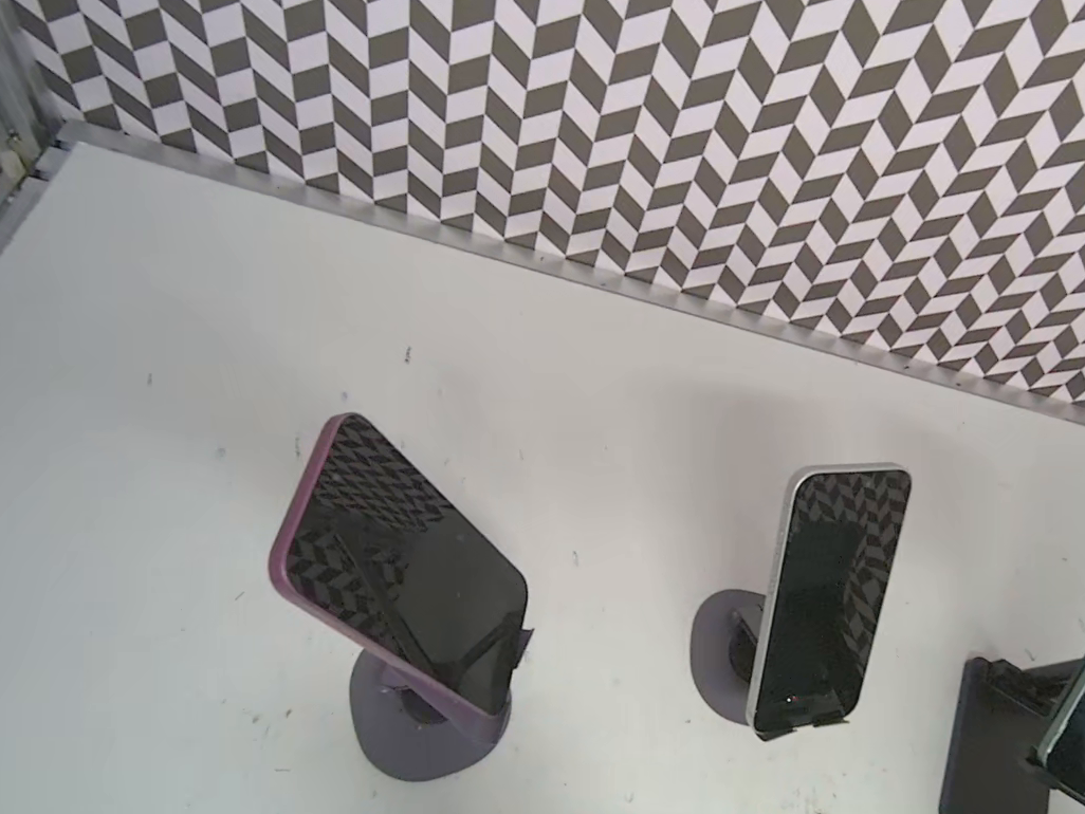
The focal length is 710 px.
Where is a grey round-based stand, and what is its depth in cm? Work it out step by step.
Pixel: (722, 685)
Edge pixels: (713, 709), (731, 589)
Apparent size = √((731 − 713)² + (709 − 589)²) = 121 px
Physical size ≈ 7.4 cm
Depth = focal length × physical size ÷ apparent size = 710 × 7.4 ÷ 121 = 43.4 cm
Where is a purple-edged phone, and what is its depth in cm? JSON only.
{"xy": [378, 558], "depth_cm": 28.3}
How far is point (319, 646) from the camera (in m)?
0.390
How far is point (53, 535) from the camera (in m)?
0.382
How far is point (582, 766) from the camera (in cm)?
40.0
